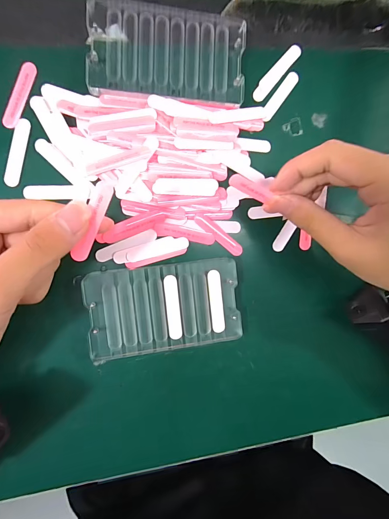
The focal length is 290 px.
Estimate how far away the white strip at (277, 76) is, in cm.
25.0
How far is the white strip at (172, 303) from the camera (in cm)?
22.9
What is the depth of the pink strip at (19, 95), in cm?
21.7
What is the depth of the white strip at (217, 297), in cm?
23.5
